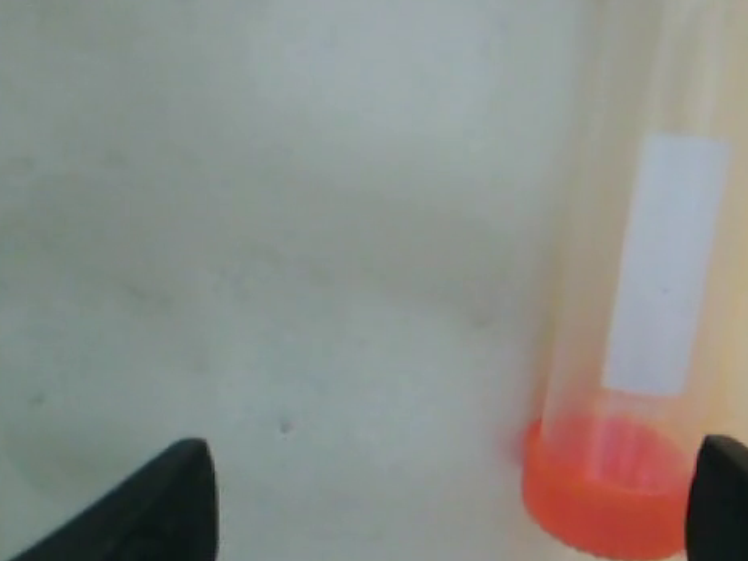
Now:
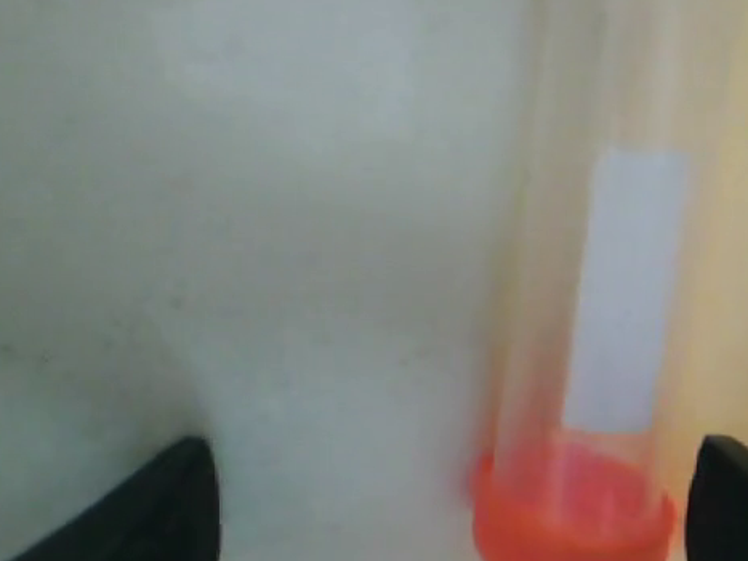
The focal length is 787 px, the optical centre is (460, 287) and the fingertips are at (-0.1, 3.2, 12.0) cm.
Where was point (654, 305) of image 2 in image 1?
[690, 280]
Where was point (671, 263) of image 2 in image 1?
[707, 243]
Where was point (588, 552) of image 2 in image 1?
[623, 502]
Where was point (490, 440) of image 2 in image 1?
[539, 407]
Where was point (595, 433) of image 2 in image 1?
[632, 394]
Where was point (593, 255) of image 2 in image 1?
[635, 232]
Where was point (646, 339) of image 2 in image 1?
[681, 310]
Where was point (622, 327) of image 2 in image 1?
[660, 299]
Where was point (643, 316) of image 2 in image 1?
[679, 290]
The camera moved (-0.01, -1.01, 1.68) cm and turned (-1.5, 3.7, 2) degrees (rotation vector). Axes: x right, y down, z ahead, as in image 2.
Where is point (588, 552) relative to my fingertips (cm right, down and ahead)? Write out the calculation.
Same point in image 1: (623, 502)
Lens distortion: small
With the camera's turn undone = (623, 502) rotated by (1.5, -3.7, -2) degrees = (577, 473)
Shift in y = 473 - 552 = -79 px
Pixels from centre = 473 - 287 = 186 px
Depth = (focal length * move down - pixels from centre * move ahead) / shift = (787 * (-1.01) - 186 * 1.68) / (-79) = (-794.87 - 312.48) / (-79) = -1107.35 / (-79) = 14.0 cm
Right of the camera = (x - centre x) * depth / focal length = (588 - 460) * 14.0 / 787 = 2.3 cm
Down from the camera = (y - centre y) * depth / focal length = (552 - 287) * 14.0 / 787 = 4.7 cm
Offset = (right, down, depth) - fingertips = (2.3, 4.7, 14.0) - (-0.1, 3.2, 12.0) = (2.4, 1.5, 2.0) cm
Between the fingers? no
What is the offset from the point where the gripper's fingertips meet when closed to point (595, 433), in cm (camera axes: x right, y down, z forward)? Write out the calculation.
Same point in image 1: (632, 394)
Lens distortion: small
With the camera's turn undone = (632, 394) rotated by (1.5, -3.7, -2) degrees = (582, 367)
Shift in y = 367 - 433 = -66 px
Pixels from centre = 367 - 287 = 80 px
Depth = (focal length * move down - pixels from centre * move ahead) / shift = (787 * (-1.01) - 80 * 1.68) / (-66) = (-794.87 - 134.4) / (-66) = -929.27 / (-66) = 14.1 cm
Right of the camera = (x - centre x) * depth / focal length = (595 - 460) * 14.1 / 787 = 2.4 cm
Down from the camera = (y - centre y) * depth / focal length = (433 - 287) * 14.1 / 787 = 2.6 cm
Offset = (right, down, depth) - fingertips = (2.4, 2.6, 14.1) - (-0.1, 3.2, 12.0) = (2.5, -0.6, 2.1) cm
Between the fingers? no
